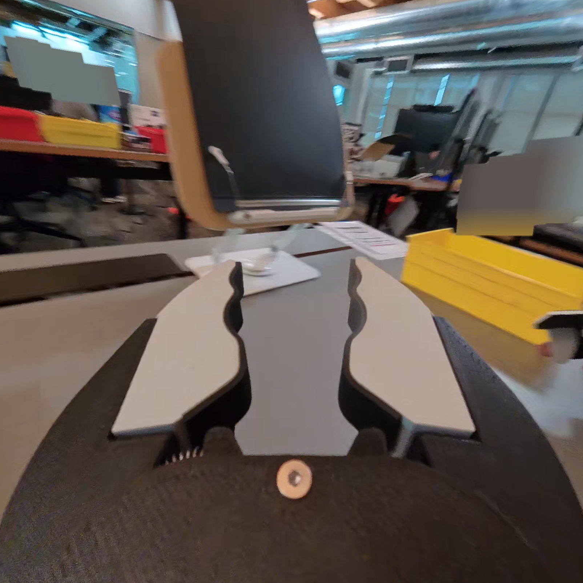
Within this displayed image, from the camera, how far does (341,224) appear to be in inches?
39.26

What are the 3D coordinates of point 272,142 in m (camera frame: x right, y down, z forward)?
(-0.027, -0.229, 0.438)

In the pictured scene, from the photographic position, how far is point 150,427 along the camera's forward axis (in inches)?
2.52

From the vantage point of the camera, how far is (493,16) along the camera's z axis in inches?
146.43

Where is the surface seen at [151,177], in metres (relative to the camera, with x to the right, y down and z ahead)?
(-0.779, -0.644, 1.632)

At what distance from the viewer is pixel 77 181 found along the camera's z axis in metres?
3.518

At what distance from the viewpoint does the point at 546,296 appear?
0.440 meters

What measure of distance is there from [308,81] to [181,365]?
1.850ft

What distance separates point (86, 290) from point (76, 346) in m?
0.137

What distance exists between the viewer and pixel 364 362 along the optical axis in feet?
0.250

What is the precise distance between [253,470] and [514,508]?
0.045m

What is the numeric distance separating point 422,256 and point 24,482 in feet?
2.024

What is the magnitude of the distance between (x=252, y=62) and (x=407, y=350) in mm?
499

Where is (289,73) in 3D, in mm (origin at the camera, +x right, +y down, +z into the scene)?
(-3, -357, 464)

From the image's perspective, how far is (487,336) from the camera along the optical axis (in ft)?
1.582

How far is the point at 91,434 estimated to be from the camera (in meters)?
0.063

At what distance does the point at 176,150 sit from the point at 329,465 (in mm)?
393

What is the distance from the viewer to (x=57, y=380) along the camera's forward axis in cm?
29.9
